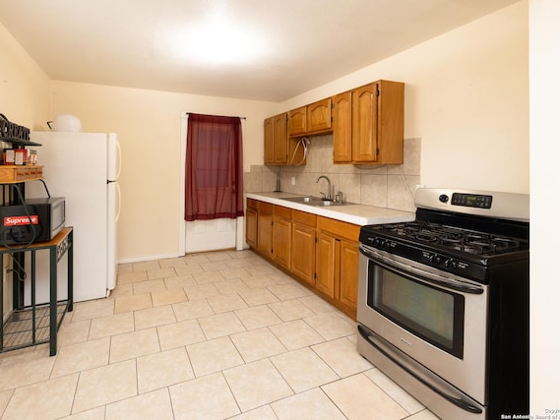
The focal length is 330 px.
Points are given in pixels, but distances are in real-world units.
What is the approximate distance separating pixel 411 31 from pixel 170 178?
11.0 feet

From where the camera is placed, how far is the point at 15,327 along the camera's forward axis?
8.25 ft

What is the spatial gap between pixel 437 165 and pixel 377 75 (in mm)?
1166

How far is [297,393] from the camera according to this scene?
6.16 feet

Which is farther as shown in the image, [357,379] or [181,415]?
[357,379]

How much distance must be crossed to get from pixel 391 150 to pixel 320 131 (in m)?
1.01

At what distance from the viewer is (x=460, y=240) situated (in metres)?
1.92

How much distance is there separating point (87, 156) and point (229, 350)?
7.07ft

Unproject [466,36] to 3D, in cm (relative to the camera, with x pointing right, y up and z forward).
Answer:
(137, 128, 245)

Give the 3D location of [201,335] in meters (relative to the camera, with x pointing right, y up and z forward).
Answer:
(-0.61, -0.97, 2.50)

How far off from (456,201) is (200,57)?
2.57m

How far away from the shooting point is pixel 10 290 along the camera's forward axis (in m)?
2.68

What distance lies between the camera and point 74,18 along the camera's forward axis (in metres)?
2.32

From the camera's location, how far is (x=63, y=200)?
8.85 ft

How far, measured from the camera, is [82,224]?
3009 mm

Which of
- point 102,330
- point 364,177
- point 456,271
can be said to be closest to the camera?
point 456,271

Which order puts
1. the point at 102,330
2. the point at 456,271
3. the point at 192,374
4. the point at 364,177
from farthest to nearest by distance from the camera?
the point at 364,177 > the point at 102,330 > the point at 192,374 > the point at 456,271

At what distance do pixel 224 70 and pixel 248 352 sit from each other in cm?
281

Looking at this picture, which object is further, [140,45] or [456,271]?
[140,45]

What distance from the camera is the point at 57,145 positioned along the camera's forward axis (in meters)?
2.87

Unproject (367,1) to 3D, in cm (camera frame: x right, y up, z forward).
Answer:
(56, 133, 211)

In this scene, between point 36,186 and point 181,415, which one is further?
point 36,186

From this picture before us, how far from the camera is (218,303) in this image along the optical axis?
123 inches
